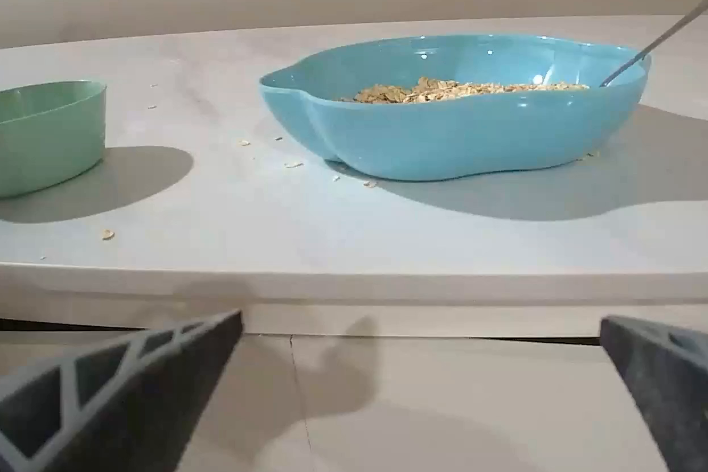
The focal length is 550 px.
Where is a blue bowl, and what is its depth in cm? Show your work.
Location: (495, 129)
Edges: (278, 119), (642, 92)
Size in pixels = √((642 − 278)² + (119 − 92)²) = 365 px
True size ≈ 19.3 cm
Distance from the camera = focal length × true size ÷ size in pixels = 550 × 19.3 ÷ 365 = 29.1 cm
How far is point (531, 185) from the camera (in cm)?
28.6
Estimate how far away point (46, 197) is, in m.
0.298
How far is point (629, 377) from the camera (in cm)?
9.9
